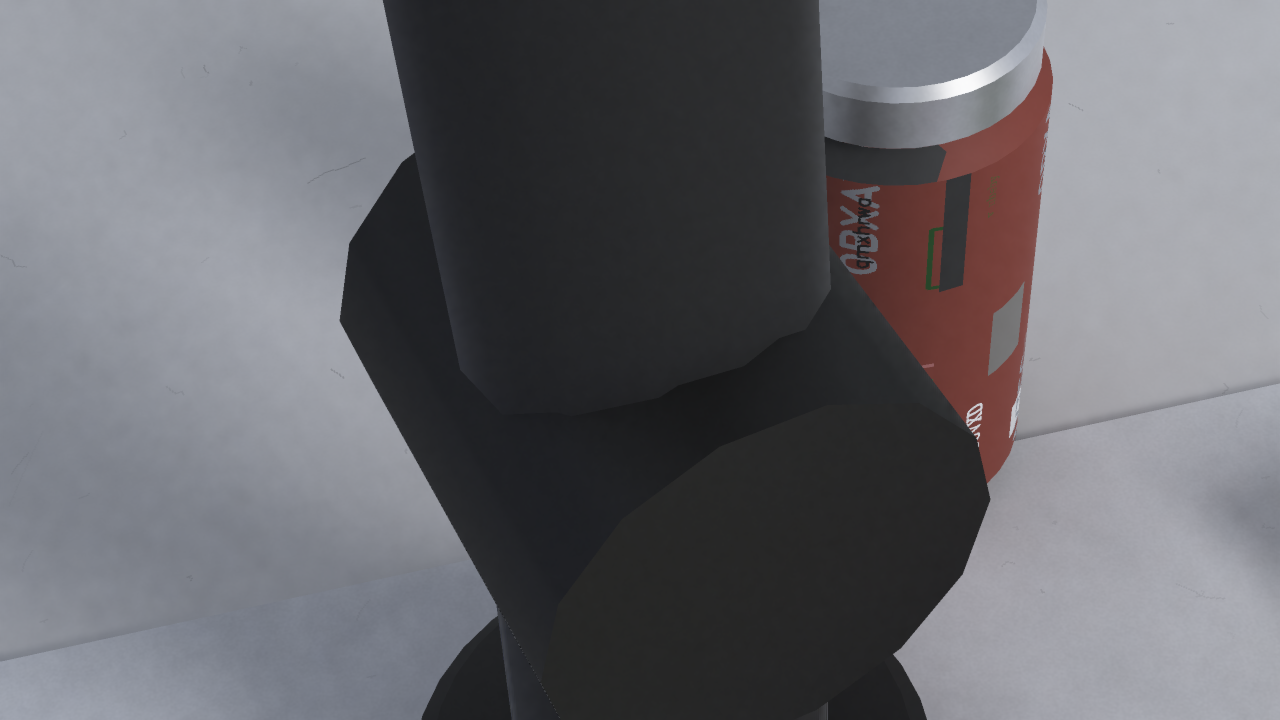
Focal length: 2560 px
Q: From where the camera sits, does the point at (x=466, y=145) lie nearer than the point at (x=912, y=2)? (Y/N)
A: Y
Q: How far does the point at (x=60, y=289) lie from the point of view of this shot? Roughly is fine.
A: 24 inches
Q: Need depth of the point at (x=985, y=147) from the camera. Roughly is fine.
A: 19 inches
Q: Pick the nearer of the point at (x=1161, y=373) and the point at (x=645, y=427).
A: the point at (x=645, y=427)
